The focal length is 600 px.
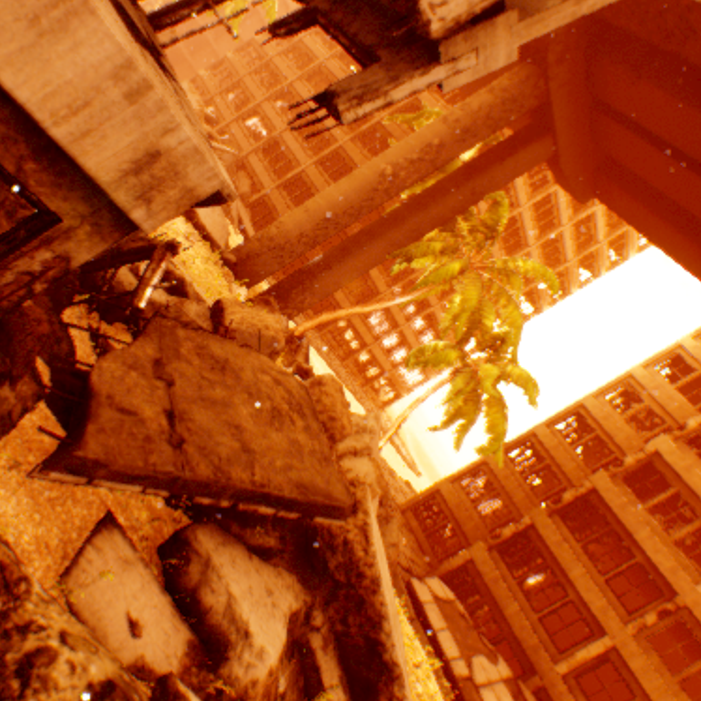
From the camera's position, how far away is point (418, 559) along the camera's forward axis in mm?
31136

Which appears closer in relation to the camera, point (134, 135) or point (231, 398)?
point (134, 135)

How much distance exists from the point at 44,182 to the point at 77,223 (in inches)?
15.2

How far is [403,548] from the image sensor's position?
1137 inches

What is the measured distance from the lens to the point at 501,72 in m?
27.5

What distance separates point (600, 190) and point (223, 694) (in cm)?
2562

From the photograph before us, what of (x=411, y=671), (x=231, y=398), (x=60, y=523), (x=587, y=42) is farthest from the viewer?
(x=587, y=42)

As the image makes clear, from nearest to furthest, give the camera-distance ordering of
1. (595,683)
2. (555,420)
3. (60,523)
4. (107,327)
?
(60,523) < (107,327) < (555,420) < (595,683)

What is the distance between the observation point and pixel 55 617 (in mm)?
4444

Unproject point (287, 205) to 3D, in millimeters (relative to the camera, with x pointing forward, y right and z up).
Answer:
(38789, -4266, 9805)

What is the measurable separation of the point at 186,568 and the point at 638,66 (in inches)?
805

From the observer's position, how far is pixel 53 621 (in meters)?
4.39

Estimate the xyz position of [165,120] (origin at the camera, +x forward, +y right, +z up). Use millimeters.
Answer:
(3471, -1148, 1428)

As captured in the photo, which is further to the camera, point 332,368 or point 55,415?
point 332,368

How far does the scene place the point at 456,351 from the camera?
22879 mm

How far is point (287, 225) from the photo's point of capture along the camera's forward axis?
71.3 ft

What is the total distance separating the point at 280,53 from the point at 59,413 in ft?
161

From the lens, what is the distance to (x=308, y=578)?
27.6 ft

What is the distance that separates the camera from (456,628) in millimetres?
24114

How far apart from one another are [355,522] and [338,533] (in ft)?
1.32

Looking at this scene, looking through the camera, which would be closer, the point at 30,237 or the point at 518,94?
the point at 30,237

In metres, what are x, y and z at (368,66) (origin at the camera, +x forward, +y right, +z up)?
(4.82, 0.15, 2.41)

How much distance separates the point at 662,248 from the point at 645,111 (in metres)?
6.79
